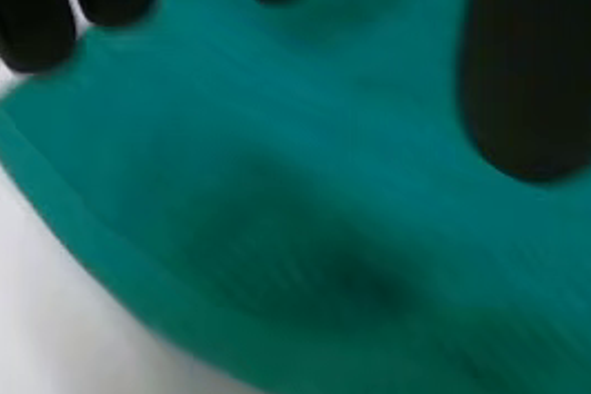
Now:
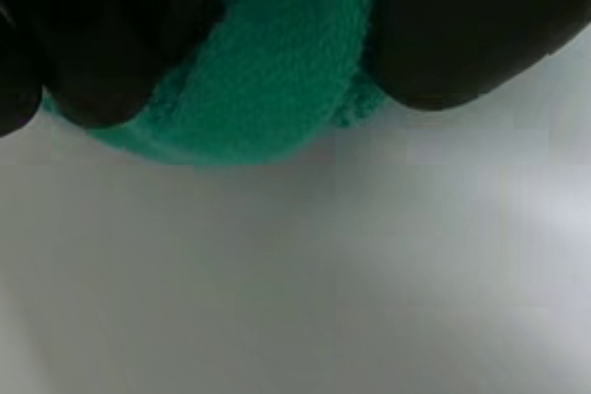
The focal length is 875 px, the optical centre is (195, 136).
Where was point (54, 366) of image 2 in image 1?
out of view
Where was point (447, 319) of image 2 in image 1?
out of view
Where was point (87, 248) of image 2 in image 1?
out of view
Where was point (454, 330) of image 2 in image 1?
out of view
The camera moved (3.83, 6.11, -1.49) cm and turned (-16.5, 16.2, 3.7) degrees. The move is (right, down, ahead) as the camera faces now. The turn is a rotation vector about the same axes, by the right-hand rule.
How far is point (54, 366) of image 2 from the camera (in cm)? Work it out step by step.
In image 1: out of view, so can't triangulate
Estimated depth ≈ 17.6 cm
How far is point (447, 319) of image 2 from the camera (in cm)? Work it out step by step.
In image 1: out of view, so can't triangulate
Estimated depth ≈ 16.3 cm
